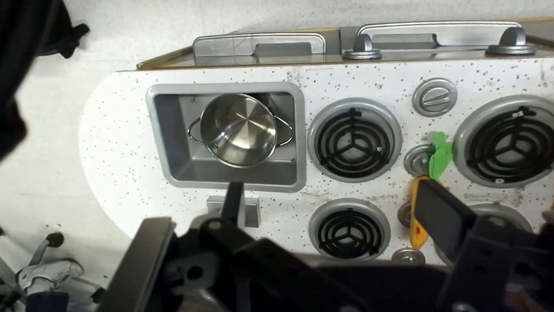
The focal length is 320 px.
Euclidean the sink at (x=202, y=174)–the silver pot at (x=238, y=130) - 11.3 cm
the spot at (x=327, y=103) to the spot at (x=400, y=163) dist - 14.4 cm
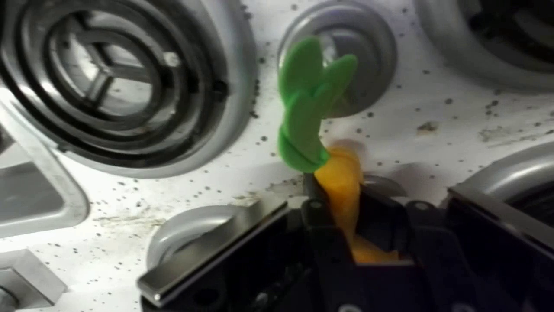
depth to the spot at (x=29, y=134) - 18.9 cm
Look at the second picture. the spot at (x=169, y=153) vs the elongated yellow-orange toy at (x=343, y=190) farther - the spot at (x=169, y=153)
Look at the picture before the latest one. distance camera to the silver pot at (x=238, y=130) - 52.2 cm
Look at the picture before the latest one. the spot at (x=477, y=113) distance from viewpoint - 42.1 cm
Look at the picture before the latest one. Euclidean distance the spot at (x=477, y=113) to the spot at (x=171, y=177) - 48.6 cm
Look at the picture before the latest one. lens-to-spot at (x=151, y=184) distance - 58.9 cm
